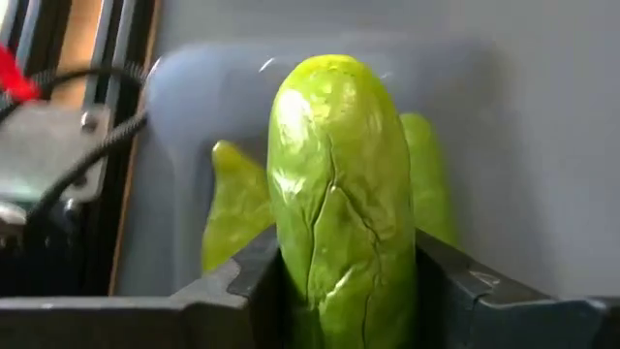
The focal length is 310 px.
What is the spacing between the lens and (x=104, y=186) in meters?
0.177

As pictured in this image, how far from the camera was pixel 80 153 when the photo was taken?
0.174 metres

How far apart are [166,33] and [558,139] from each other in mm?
271

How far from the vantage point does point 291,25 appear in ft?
0.701

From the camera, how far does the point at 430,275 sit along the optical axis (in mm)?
75

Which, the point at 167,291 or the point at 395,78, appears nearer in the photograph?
the point at 167,291

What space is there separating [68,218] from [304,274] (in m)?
0.153

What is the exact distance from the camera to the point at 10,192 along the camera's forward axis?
16.4 cm

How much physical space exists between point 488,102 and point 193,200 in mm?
199

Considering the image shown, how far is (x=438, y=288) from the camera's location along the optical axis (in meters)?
0.072

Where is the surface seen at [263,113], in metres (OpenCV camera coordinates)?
(-0.028, -0.037, 0.182)

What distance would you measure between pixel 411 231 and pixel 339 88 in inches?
1.50

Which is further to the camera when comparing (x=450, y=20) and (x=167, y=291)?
(x=450, y=20)

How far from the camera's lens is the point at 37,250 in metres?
0.129

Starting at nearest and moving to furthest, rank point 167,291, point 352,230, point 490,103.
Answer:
1. point 352,230
2. point 167,291
3. point 490,103

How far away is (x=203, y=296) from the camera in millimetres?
58

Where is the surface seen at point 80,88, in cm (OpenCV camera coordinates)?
(-14.1, -5.4, 18.9)

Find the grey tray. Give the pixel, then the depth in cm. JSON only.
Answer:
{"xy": [184, 115], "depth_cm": 18.5}
